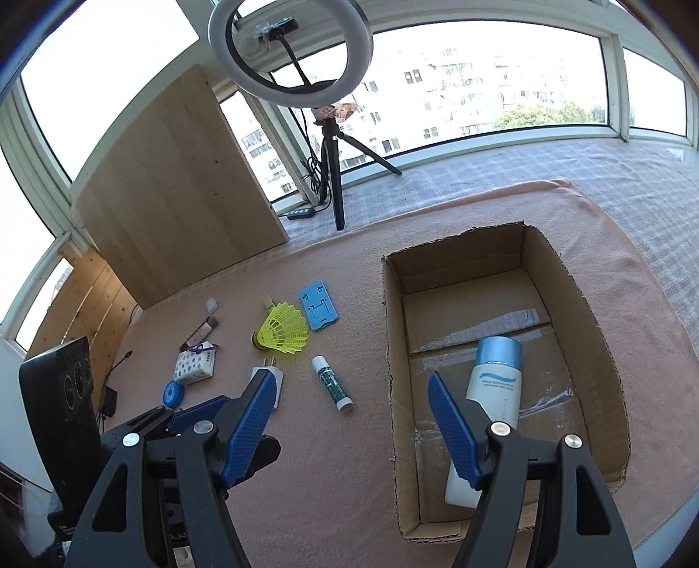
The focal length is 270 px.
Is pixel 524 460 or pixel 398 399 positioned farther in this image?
pixel 398 399

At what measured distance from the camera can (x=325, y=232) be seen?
465mm

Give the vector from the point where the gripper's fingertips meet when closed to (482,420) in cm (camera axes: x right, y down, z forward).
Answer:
(4.2, 0.2, -5.4)

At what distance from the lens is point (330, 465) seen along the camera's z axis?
0.725 feet

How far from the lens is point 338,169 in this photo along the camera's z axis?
414mm

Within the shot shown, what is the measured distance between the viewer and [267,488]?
0.223m

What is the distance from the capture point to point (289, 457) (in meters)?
0.239

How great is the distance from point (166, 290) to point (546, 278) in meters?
0.769

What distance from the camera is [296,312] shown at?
333 millimetres

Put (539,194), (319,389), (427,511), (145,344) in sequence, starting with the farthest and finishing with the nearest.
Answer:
(145,344) → (539,194) → (319,389) → (427,511)

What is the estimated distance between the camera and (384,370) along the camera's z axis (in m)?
0.264

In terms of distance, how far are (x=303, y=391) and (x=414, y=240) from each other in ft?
0.806

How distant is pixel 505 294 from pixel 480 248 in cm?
5.6

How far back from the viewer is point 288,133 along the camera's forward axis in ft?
1.444

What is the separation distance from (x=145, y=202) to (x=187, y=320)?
28.3cm

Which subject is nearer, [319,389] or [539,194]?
[319,389]

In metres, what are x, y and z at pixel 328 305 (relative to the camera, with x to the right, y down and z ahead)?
(-0.029, 0.003, 0.342)

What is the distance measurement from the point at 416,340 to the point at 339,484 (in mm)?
160

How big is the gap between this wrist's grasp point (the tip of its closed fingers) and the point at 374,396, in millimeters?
135

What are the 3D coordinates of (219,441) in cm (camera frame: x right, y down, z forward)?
(-4.0, 4.2, 6.7)

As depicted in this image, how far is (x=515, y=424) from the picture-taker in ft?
0.532

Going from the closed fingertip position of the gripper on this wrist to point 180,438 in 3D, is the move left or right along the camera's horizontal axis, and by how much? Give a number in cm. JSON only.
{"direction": "left", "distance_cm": 5.4}

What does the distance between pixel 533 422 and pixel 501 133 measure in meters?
0.598

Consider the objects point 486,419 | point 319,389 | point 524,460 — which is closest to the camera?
point 524,460

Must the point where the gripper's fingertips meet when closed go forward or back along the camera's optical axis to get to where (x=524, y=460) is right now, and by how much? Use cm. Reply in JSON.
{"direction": "back", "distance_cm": 7.5}

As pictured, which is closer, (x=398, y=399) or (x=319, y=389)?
(x=398, y=399)

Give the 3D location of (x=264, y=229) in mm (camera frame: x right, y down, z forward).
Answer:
(-165, -140, 481)
